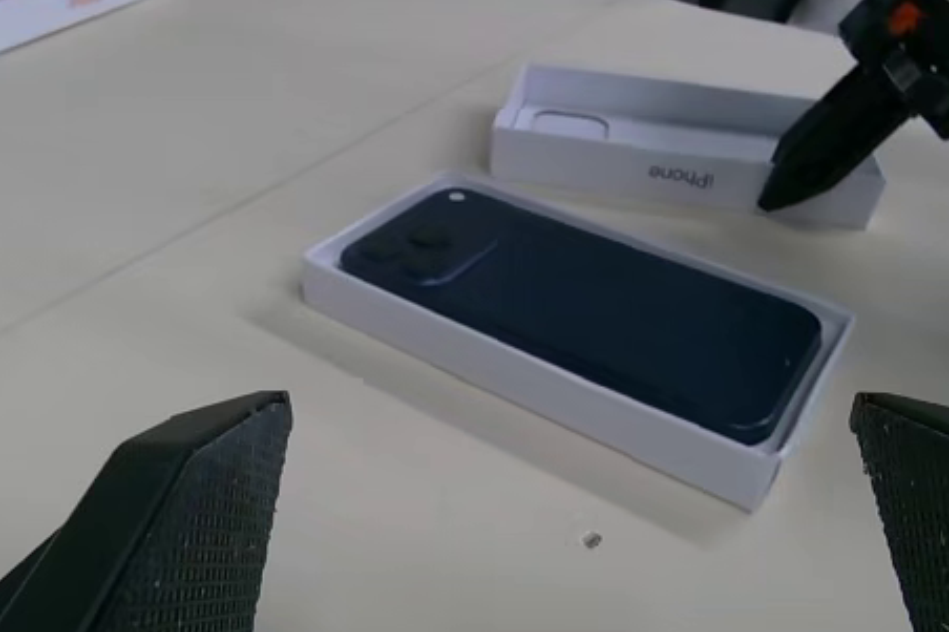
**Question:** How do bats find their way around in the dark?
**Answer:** Most bats make high-pitched calls and listen for the echoes.

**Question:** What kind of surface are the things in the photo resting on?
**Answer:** They are resting on a pale, cream-coloured tabletop.

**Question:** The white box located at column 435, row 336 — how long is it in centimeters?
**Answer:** 17.0 centimeters

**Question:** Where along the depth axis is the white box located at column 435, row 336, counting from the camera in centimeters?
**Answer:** 26.9 centimeters

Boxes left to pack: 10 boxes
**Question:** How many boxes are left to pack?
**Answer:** 10 boxes

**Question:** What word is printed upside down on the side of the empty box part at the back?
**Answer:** iPhone

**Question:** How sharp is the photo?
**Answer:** The photo is somewhat soft and lacks fine detail.

